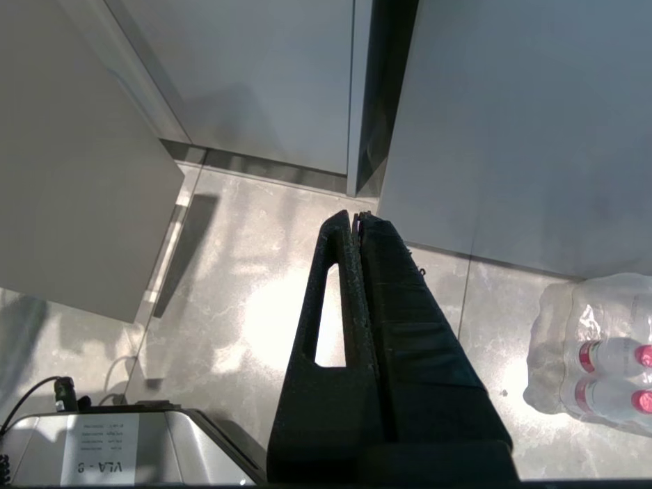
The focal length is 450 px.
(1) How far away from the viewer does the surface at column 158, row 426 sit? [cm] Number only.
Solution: 59.5
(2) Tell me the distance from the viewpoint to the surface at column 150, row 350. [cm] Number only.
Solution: 77.0
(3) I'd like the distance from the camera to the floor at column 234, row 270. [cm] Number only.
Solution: 80.1
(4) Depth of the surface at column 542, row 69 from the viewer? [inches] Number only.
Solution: 14.3
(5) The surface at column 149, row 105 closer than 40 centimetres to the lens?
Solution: No
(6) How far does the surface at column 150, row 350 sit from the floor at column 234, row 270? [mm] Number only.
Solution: 202
